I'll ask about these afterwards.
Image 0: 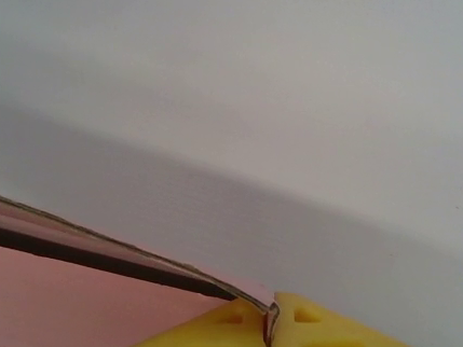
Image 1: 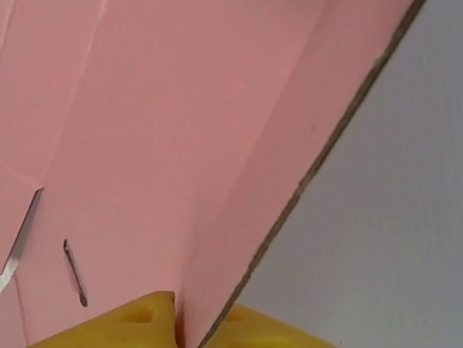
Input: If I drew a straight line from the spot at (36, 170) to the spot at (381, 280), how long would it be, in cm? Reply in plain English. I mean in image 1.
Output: Measured point to point, the spot at (36, 170) and the spot at (381, 280) are 15.3 centimeters apart.
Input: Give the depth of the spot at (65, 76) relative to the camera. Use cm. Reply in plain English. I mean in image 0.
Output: The spot at (65, 76) has a depth from the camera of 26.8 centimeters.
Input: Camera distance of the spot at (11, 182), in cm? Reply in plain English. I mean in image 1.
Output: Seen from the camera, the spot at (11, 182) lies at a depth of 18.7 centimeters.
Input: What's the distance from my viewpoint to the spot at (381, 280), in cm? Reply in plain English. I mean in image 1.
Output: Seen from the camera, the spot at (381, 280) lies at a depth of 21.6 centimeters.
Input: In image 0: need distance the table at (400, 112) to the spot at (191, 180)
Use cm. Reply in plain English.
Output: The Euclidean distance from the table at (400, 112) to the spot at (191, 180) measures 13.0 centimeters.
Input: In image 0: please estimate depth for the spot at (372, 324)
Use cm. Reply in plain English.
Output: From where the picture was taken, the spot at (372, 324) is about 19.0 centimeters away.
